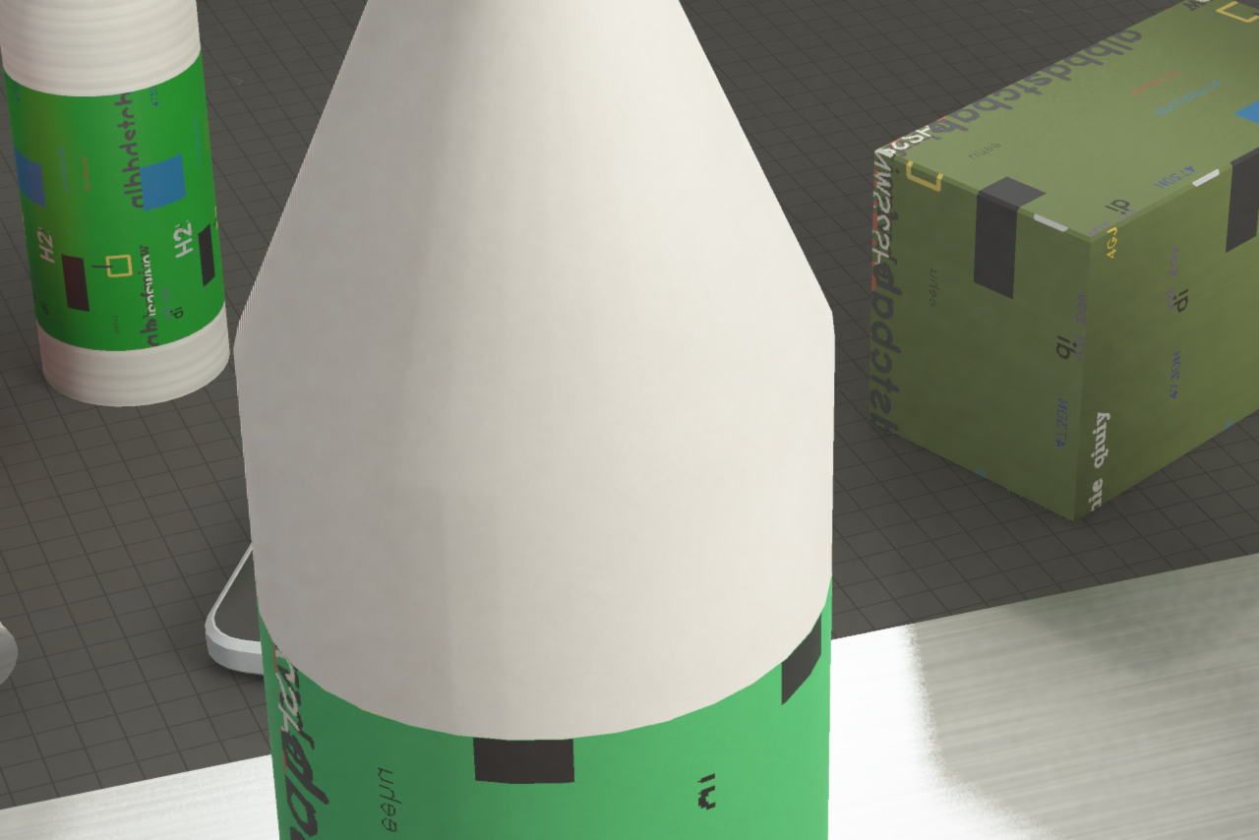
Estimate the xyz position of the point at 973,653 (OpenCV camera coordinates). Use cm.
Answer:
(7.0, 4.8, 67.5)

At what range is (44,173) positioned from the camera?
74.1cm

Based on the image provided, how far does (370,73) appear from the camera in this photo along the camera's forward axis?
389mm

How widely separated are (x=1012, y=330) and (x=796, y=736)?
294mm

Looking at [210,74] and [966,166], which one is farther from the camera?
[210,74]

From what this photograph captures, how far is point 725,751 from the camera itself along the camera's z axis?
41.5cm

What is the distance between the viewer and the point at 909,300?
72.9 cm

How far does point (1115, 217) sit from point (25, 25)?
0.789ft

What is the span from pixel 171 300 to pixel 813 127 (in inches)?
8.13

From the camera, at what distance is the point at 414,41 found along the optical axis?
1.255ft

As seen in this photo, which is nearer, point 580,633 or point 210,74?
point 580,633

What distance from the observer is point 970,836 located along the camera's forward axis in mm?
624

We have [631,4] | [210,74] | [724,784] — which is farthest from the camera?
[210,74]

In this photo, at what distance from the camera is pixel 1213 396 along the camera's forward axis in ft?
2.43

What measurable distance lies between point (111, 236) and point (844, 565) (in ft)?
0.60

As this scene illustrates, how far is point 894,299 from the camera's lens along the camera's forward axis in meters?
0.73

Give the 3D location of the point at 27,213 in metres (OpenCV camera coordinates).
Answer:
(-0.138, -0.047, 0.755)

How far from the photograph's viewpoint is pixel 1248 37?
0.76 meters

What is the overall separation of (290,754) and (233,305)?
38.9 cm

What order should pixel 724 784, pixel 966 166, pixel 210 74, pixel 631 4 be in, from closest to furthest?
pixel 631 4 → pixel 724 784 → pixel 966 166 → pixel 210 74

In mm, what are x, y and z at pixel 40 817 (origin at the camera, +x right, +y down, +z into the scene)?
(-113, 77, 635)

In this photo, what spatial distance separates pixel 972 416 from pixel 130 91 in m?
0.20
